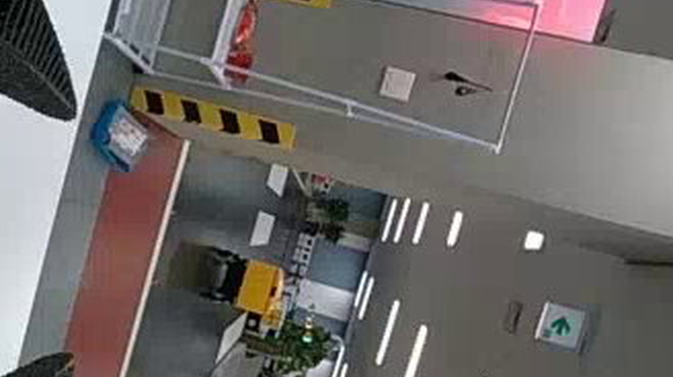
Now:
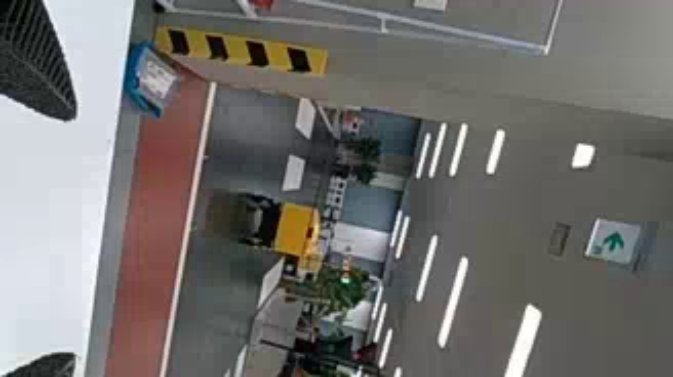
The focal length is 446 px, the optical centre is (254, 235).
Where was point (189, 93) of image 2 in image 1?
[161, 150]
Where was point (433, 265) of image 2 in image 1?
[394, 330]
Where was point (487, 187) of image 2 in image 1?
[447, 259]
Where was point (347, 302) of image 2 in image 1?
[308, 361]
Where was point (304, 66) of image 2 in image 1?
[274, 138]
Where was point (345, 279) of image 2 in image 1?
[307, 338]
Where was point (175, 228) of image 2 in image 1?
[135, 281]
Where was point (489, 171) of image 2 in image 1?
[449, 243]
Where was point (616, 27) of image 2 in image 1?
[559, 133]
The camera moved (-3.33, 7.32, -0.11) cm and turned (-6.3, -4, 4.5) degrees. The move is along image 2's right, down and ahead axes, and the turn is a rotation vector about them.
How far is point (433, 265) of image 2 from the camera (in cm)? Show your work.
Match in image 1: (394, 330)
Lens distortion: small
Corrected for the turn = (394, 330) rotated by (6.3, 4, -4.5) degrees = (432, 269)
Shift in y = 269 − 265 = 4 px, too small to triangulate
Depth by eye ≈ 791.0 cm
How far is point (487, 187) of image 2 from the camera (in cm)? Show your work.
Match in image 1: (447, 259)
Lens distortion: small
Corrected for the turn = (447, 259) rotated by (6.3, 4, -4.5) degrees = (485, 193)
Shift in y = 193 − 187 = 6 px, too small to triangulate
Depth by eye ≈ 583.8 cm
